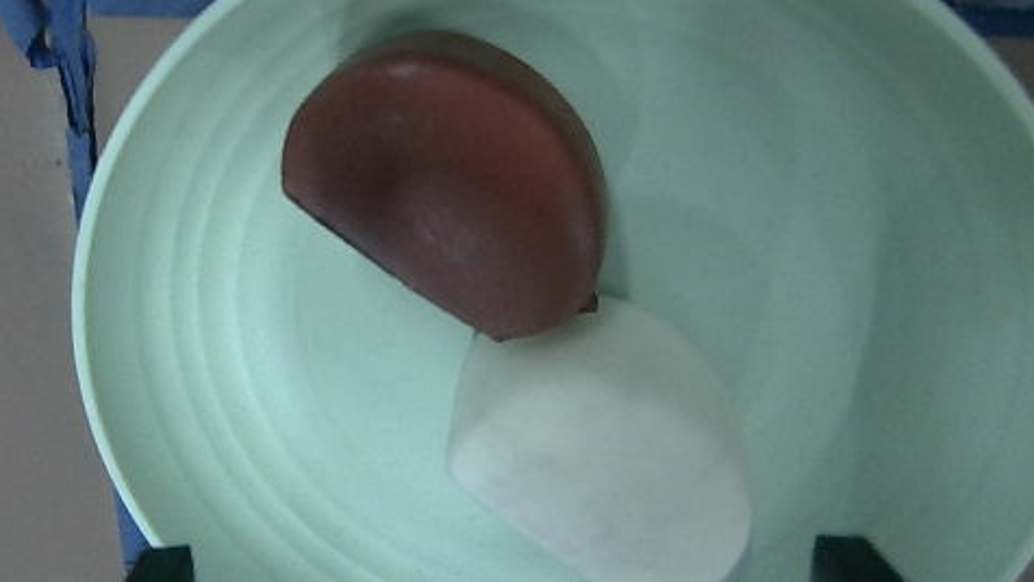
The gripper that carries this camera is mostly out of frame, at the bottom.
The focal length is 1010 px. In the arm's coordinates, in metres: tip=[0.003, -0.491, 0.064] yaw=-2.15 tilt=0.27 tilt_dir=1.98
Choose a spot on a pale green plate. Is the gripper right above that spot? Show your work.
Pale green plate: at (843, 198)
Spot straight below the gripper: (509, 461)
Offset right in the image ≈ 0.062 m
Offset up in the image ≈ 0.042 m
Image right, in the arm's axes = (cos(yaw), sin(yaw)) = (cos(-2.15), sin(-2.15)) = (-0.547, -0.837)
Image up, in the arm's axes = (-sin(yaw), cos(yaw)) = (0.837, -0.547)
Move = offset right · image right + offset up · image up = 0.062 · (-0.547, -0.837) + 0.042 · (0.837, -0.547) = (0.001, -0.075) m
New position = tip + move = (0.003, -0.491) + (0.001, -0.075) = (0.004, -0.566) m
Distance to move = √(0.001² + (-0.075)²) = 0.075 m
Lined up (within 0.02 m)? 0.075 ≥ 0.02, so no
